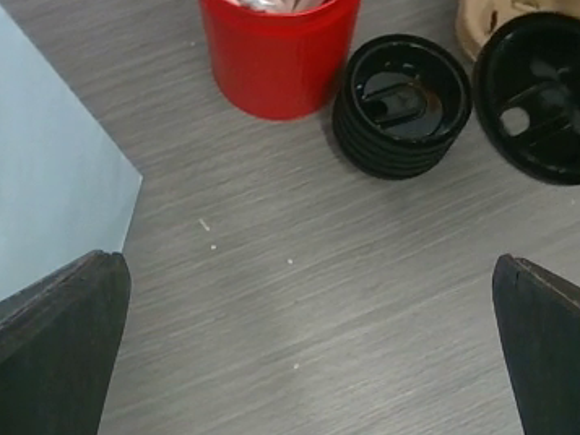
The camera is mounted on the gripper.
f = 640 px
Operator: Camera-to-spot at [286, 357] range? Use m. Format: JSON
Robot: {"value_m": 0.447}
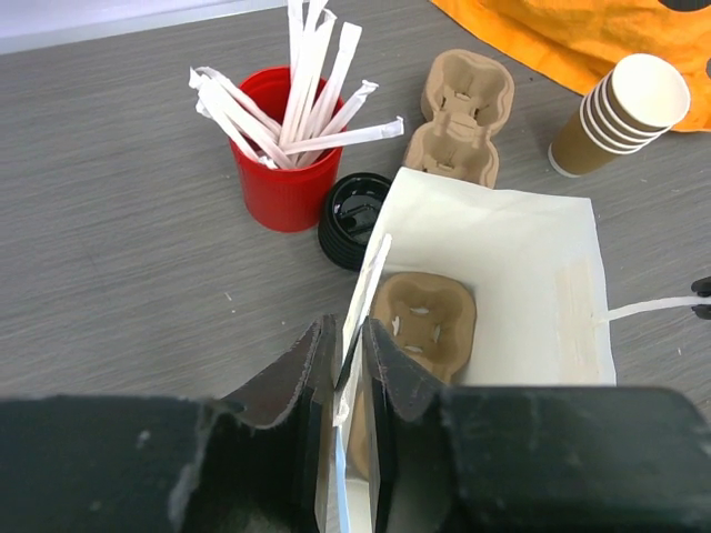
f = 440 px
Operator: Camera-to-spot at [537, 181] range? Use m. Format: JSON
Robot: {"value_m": 0.577}
